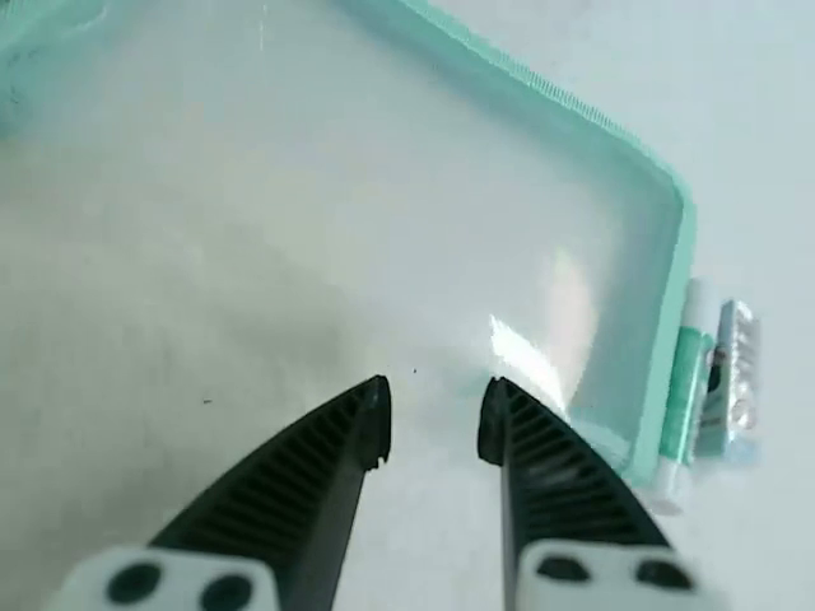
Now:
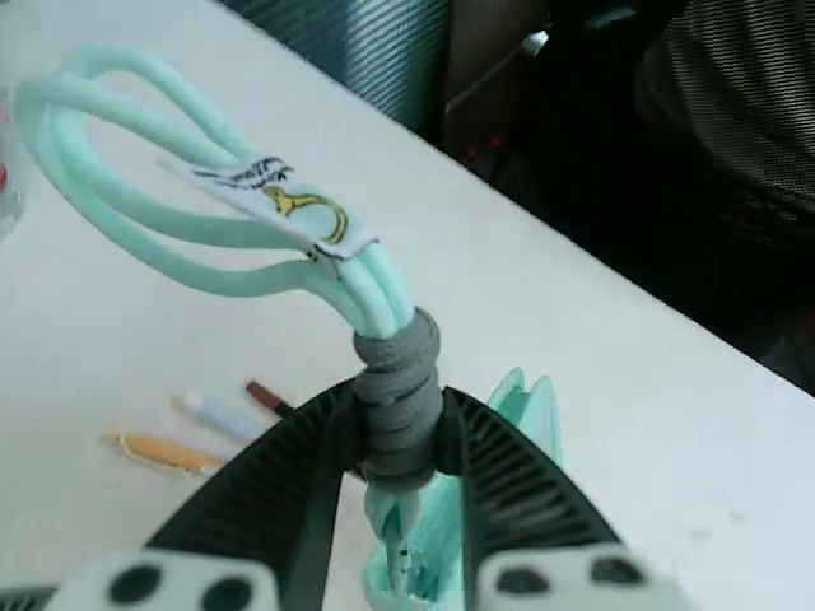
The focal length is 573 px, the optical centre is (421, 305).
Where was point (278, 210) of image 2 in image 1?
out of view
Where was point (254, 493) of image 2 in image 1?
on the gripper
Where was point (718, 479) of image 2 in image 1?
out of view
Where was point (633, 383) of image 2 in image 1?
out of view
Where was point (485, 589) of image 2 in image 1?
on the gripper
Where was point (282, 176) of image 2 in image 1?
moved
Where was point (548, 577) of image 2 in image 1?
on the gripper
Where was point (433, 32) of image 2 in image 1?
out of view
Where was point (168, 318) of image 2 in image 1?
out of view
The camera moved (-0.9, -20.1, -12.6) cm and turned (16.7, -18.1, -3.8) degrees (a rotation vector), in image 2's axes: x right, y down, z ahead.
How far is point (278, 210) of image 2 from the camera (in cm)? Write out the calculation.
Same point in image 1: out of view, so can't triangulate
Depth ≈ 10.5 cm
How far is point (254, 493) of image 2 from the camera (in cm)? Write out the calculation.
Same point in image 1: it moves with the camera, so can't triangulate
Depth ≈ 9.3 cm
